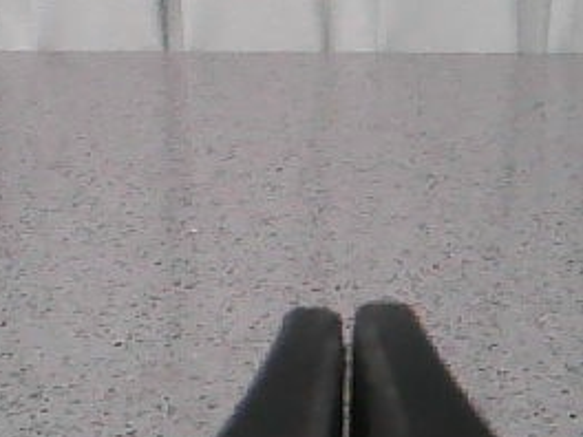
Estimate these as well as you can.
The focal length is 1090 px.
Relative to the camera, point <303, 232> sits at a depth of 498 millimeters.
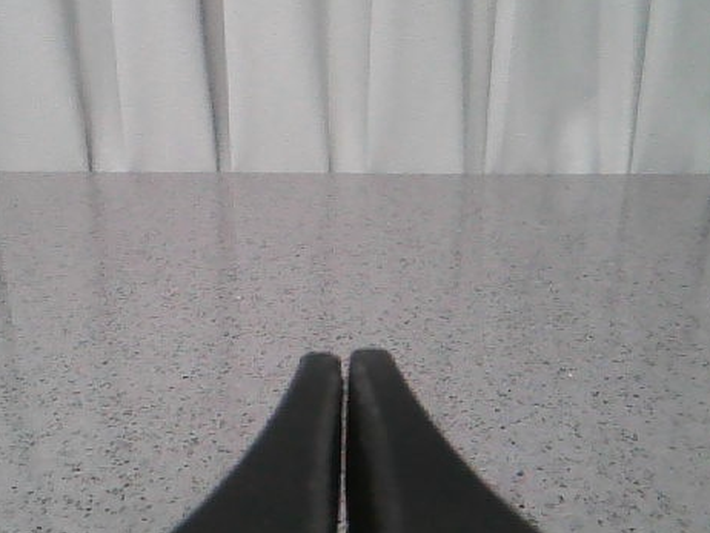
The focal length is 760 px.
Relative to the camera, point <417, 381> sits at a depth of 402 millimeters.
